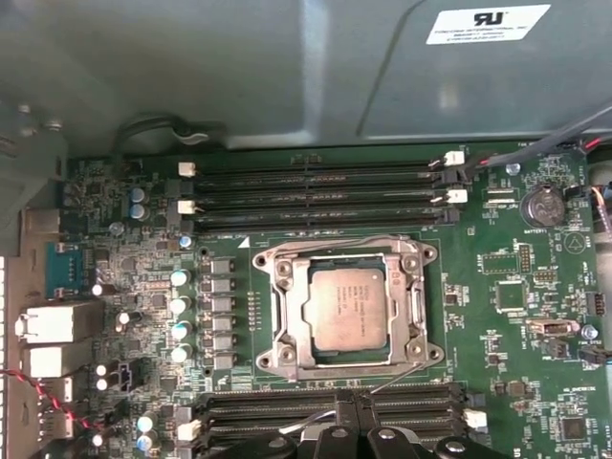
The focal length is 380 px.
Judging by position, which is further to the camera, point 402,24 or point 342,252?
point 342,252

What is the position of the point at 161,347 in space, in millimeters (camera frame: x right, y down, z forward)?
(-81, 64, 211)

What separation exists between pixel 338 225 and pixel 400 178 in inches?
1.72

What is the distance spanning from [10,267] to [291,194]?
0.14 meters

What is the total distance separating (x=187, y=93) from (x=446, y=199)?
0.14 m

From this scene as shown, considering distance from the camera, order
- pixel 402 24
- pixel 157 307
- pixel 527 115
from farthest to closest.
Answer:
pixel 157 307
pixel 527 115
pixel 402 24

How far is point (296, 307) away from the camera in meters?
0.20

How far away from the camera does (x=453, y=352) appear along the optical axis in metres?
0.21

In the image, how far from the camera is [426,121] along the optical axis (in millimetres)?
190

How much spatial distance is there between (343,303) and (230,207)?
8.1cm

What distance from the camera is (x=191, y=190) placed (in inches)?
7.70

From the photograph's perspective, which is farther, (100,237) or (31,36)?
(100,237)

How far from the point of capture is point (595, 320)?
0.694 feet

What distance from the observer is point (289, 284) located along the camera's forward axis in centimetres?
20.9

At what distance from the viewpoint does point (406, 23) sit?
109 millimetres

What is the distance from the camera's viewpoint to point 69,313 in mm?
184

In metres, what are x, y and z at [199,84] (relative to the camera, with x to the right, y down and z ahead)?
(-0.042, -0.059, 0.149)

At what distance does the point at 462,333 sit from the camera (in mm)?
211

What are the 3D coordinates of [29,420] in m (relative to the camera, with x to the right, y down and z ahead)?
(-0.136, 0.092, 0.185)

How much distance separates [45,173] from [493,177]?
0.753 ft

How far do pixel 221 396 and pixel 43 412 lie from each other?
9.0cm

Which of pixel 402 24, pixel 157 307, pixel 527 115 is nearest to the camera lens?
pixel 402 24

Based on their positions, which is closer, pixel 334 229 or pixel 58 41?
pixel 58 41
